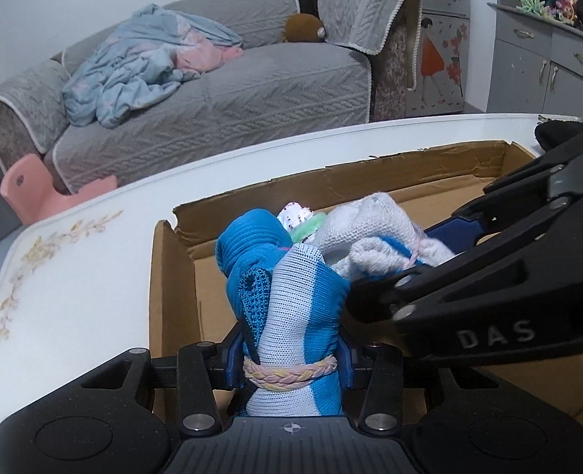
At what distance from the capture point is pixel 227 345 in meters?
0.111

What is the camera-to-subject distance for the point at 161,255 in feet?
0.584

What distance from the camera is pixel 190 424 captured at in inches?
2.17

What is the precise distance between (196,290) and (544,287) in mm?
212

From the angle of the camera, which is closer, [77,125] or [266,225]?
[266,225]

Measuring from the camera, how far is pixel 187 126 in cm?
91.5

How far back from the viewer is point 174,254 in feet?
0.655

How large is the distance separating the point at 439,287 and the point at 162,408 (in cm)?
11.5

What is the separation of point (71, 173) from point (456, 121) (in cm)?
110.4

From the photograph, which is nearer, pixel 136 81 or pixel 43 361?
pixel 43 361

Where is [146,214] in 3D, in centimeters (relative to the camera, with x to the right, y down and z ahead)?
(-15.3, -2.6, 30.0)

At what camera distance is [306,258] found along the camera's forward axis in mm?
120

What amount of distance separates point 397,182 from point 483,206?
0.116 m

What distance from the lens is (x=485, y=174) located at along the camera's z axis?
266 millimetres

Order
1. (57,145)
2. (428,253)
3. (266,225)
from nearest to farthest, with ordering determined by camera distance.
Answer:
(428,253)
(266,225)
(57,145)

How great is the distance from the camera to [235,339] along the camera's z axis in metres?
0.117

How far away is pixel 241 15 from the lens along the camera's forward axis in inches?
45.79

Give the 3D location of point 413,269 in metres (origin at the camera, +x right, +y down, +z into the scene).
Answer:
(0.054, 0.014, 0.129)

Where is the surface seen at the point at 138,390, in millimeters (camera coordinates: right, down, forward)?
(-41, 40, 68)

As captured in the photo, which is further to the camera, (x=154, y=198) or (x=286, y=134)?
(x=286, y=134)

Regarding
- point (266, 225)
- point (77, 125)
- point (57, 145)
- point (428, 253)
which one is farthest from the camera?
point (77, 125)

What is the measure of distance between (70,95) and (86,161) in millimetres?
358

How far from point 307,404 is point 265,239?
93 mm
